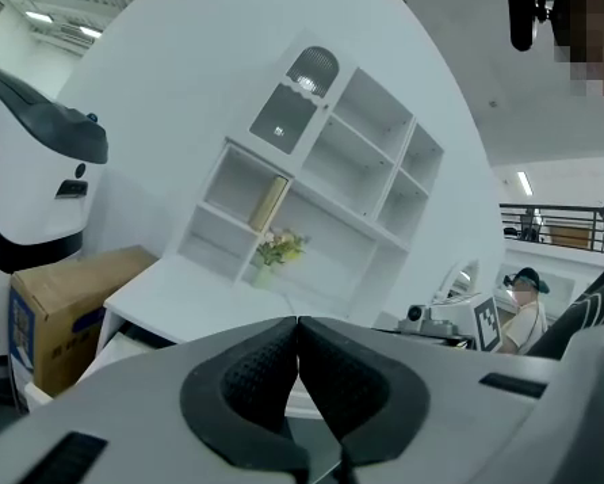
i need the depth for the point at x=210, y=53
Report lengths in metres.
0.790
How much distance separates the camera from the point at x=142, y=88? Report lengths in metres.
0.730
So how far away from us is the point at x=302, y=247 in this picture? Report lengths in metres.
1.114
